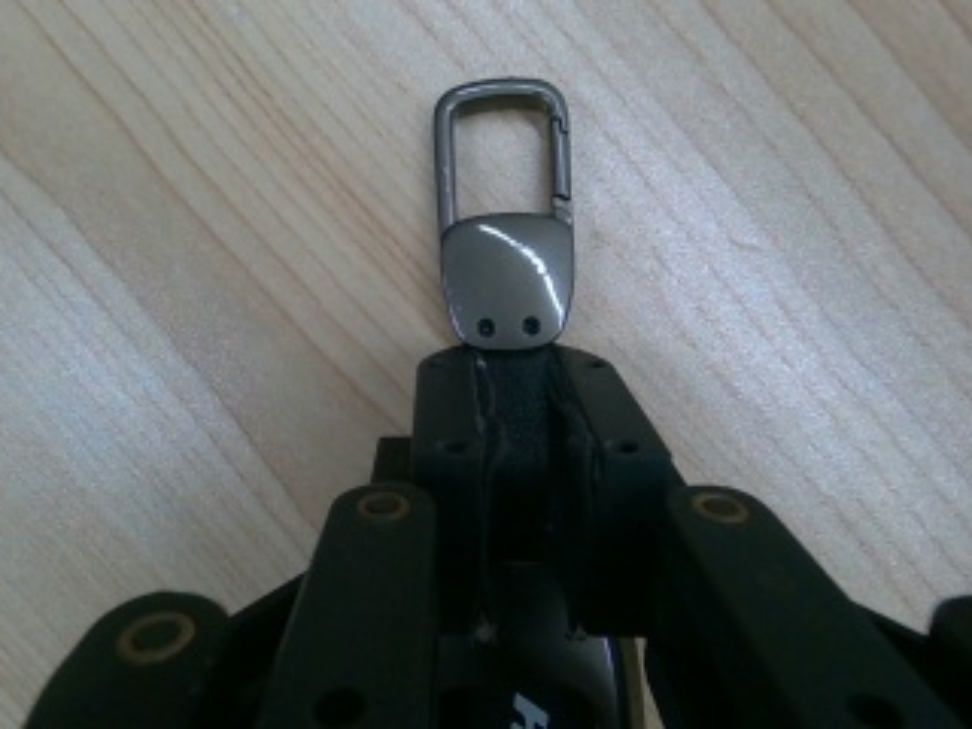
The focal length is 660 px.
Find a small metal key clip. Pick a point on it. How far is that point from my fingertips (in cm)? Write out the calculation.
Where the fingertips would meet: at (506, 402), depth ≈ 11.2 cm
Small metal key clip: at (505, 250), depth ≈ 8.5 cm
Ahead = object depth - fingertip depth = 8.5 - 11.2 = -2.7 cm
Right of the fingertips ≈ -0.2 cm
Down from the fingertips ≈ -2.1 cm
Distance = √(ahead² + right² + down²) = √((-2.7)² + (-0.2)² + (-2.1)²) = 3.4 cm
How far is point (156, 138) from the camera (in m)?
0.110
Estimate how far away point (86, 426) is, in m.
0.113
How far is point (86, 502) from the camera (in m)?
0.114
